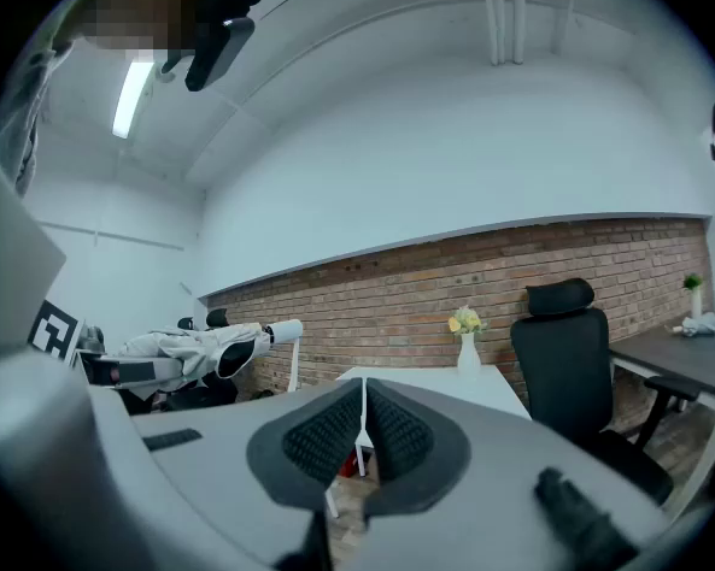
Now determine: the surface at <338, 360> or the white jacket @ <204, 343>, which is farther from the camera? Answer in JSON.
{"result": "surface at <338, 360>"}
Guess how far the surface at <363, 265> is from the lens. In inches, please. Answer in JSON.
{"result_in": 45.6}
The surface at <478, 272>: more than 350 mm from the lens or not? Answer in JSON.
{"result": true}
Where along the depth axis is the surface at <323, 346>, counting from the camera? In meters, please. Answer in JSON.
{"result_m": 1.244}
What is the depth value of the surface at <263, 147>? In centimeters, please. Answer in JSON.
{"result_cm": 172.2}
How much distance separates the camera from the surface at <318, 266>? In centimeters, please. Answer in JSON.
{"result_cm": 132.4}
